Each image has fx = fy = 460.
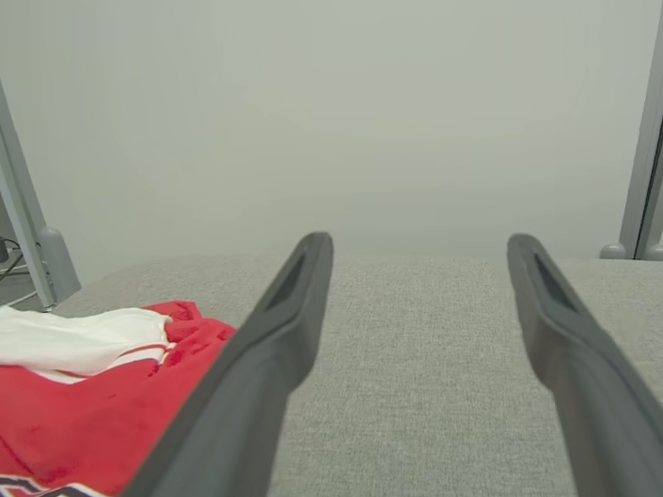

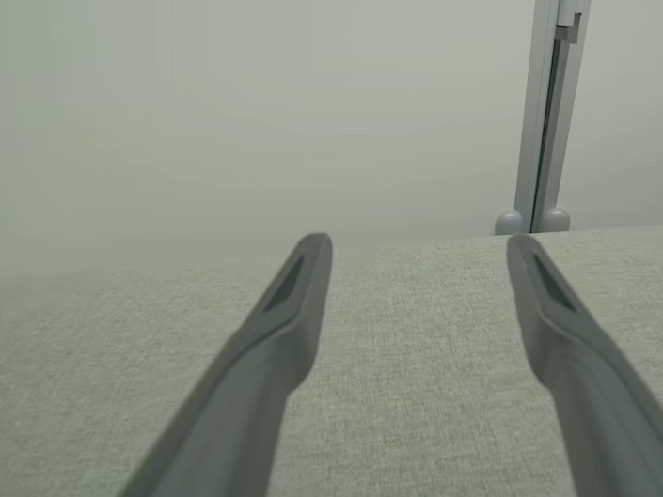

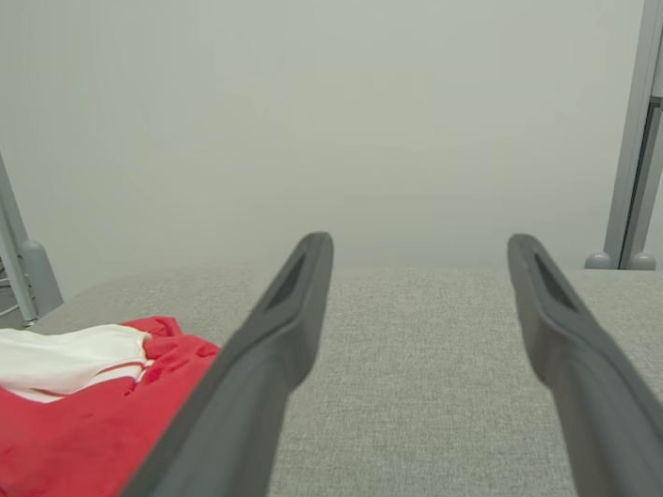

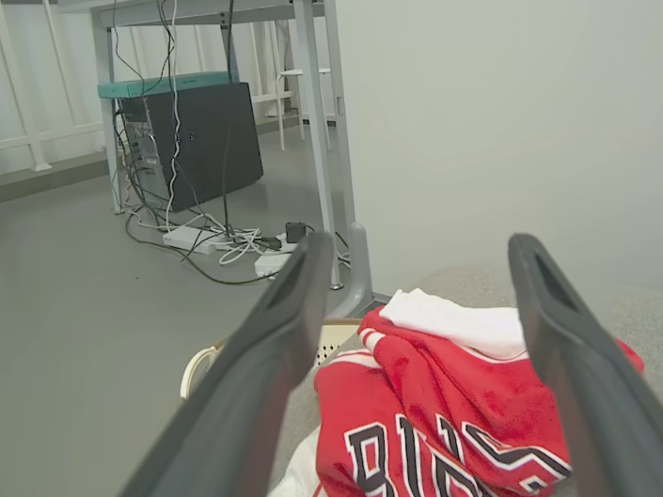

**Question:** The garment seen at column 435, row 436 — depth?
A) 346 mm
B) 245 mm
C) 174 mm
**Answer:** B

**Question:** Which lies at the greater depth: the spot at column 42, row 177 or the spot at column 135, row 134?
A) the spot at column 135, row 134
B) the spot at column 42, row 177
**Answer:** B

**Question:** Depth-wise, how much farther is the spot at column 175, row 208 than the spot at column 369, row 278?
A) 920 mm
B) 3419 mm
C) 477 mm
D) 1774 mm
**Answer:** A

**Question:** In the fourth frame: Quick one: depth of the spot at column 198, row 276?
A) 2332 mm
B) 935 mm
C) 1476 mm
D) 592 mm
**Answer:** C

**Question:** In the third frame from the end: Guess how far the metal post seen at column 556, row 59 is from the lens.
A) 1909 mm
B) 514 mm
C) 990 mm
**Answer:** B

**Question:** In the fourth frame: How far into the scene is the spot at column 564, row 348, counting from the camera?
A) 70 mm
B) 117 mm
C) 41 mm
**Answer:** A

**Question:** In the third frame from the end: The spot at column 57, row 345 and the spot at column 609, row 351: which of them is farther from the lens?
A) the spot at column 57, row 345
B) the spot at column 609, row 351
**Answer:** A

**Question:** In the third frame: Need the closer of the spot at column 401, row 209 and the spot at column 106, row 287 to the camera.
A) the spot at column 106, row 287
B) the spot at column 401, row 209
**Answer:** A

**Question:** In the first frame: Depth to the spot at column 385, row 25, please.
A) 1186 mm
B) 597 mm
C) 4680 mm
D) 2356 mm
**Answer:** B

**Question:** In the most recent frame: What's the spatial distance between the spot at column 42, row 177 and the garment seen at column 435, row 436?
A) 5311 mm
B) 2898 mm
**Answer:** B

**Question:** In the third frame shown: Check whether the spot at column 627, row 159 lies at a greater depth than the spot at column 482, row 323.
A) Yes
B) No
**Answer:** A

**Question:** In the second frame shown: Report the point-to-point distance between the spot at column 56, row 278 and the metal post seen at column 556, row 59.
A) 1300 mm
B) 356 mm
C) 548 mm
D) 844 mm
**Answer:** C

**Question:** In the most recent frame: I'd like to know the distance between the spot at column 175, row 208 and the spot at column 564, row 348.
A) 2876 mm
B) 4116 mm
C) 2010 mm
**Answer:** C

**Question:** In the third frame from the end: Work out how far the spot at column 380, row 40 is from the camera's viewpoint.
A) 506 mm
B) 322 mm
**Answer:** A

